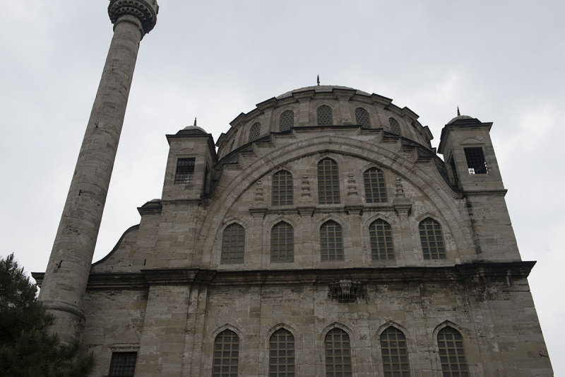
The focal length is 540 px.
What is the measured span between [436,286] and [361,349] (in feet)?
10.3

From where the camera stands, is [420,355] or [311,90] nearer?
[420,355]

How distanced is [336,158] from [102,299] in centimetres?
958

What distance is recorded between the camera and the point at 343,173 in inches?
788

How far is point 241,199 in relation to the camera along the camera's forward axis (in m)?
19.6

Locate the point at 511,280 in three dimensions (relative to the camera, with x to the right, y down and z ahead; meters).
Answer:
(6.96, 2.79, 16.53)

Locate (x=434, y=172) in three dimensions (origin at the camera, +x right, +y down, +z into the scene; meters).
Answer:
(5.45, -0.58, 19.48)

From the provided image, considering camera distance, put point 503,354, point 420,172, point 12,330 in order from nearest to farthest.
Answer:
1. point 12,330
2. point 503,354
3. point 420,172

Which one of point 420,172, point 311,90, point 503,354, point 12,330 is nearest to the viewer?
point 12,330

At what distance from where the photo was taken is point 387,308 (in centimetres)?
1664

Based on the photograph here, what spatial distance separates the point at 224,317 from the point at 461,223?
8.34 meters

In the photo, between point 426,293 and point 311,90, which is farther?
point 311,90

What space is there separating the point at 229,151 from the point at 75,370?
53.9 ft

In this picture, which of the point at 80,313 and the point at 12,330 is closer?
the point at 12,330

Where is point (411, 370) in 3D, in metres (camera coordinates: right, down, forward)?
(3.69, 5.22, 15.59)

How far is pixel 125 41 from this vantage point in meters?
22.5

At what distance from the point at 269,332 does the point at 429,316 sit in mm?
4836

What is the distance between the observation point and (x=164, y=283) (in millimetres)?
17156

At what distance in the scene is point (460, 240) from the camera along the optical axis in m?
17.8

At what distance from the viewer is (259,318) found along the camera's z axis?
16.6 meters

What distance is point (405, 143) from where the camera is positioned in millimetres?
21062

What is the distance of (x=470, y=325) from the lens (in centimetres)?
1616

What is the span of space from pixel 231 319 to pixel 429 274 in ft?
20.7
